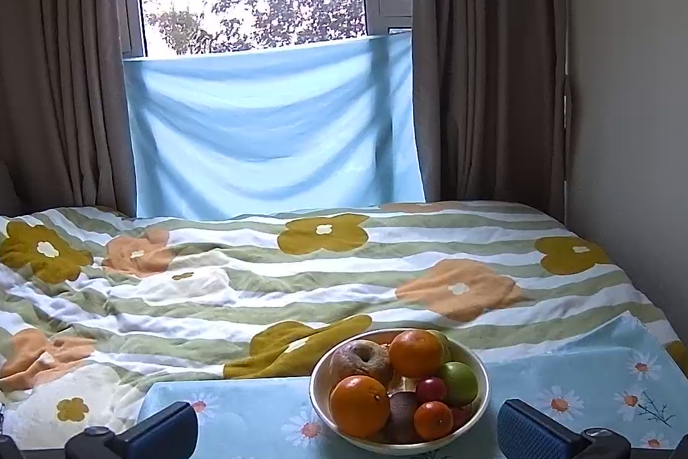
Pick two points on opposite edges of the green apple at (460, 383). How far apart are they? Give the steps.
True size ≈ 4.8 cm
Edge pixels: (457, 361), (464, 405)
Size in the image = √((464 - 457)² + (405 - 361)²) = 45 px
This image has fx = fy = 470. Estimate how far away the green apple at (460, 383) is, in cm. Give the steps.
Distance from the camera = focal length × true size / size in the image = 470 × 4.8 / 45 = 50.1 cm
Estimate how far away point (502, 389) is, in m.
0.528
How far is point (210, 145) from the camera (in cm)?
166.5
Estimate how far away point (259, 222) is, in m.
1.436
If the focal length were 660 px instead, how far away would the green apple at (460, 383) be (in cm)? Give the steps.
Distance from the camera = focal length × true size / size in the image = 660 × 4.8 / 45 = 70.4 cm
